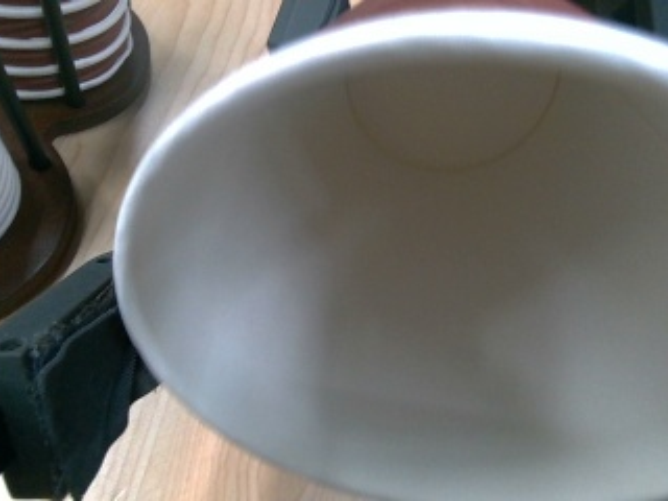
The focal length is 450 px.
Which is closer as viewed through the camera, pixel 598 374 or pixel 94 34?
pixel 598 374

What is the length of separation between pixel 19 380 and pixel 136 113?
0.215 metres

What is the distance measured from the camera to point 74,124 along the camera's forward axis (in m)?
0.214

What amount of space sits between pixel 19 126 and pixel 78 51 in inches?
1.77

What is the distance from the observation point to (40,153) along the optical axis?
0.189 meters

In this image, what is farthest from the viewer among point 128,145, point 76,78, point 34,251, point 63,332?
point 128,145

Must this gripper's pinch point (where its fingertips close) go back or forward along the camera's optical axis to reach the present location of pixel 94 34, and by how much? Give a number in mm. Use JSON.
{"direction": "forward", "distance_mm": 84}

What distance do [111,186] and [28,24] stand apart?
0.070m

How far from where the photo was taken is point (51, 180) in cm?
19.4

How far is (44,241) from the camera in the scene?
18.3 centimetres

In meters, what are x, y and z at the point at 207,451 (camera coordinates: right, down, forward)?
(-0.048, 0.077, 0.174)

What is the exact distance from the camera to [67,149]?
216 millimetres

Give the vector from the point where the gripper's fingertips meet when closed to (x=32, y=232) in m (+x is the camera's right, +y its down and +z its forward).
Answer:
(-0.134, -0.014, 0.070)

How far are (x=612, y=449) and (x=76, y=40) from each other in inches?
9.00

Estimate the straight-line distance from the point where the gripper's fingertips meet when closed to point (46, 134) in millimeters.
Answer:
183

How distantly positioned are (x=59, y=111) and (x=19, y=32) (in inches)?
1.57

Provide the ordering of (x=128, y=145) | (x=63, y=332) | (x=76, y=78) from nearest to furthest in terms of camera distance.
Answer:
1. (x=63, y=332)
2. (x=76, y=78)
3. (x=128, y=145)

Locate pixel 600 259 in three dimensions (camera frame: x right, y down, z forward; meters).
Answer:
(0.043, 0.002, 0.071)

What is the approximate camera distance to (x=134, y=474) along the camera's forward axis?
0.539 feet

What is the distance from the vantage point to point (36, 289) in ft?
0.593

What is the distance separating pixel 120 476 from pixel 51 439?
0.133 meters

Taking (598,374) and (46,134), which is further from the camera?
(46,134)

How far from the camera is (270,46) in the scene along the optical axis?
0.345ft

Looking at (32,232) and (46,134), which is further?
(46,134)

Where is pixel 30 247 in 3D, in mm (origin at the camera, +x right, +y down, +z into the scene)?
(-120, -1, 180)

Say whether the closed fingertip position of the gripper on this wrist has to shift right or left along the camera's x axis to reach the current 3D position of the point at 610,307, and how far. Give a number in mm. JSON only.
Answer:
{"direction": "right", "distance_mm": 30}

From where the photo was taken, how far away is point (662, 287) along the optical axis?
0.203 ft
